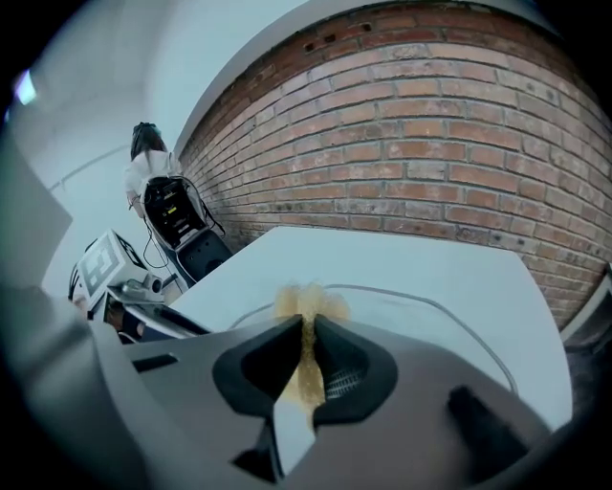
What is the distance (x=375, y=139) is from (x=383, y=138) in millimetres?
26

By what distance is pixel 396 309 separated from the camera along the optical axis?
0.20 m

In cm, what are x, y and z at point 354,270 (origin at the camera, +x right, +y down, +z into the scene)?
(10.0, 5.5, 30.0)

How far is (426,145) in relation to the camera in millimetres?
279

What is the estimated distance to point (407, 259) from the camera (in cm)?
28.4

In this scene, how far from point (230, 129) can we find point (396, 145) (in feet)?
2.65

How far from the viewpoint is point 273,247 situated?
447mm

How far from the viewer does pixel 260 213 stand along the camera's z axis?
2.701 feet

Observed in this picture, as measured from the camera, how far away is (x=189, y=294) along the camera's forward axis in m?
0.32

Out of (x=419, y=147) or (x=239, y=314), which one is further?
(x=419, y=147)

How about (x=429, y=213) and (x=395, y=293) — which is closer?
(x=395, y=293)

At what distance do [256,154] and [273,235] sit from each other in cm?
43.3

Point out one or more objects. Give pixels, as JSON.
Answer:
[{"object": "sponge", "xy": [307, 307]}]

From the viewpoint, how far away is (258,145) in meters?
0.57

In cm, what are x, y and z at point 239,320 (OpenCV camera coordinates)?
(-13.1, 14.3, 23.8)

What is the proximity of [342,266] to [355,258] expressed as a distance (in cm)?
3.8

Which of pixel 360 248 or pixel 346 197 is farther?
pixel 346 197

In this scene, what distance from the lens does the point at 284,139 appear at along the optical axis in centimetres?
49.6
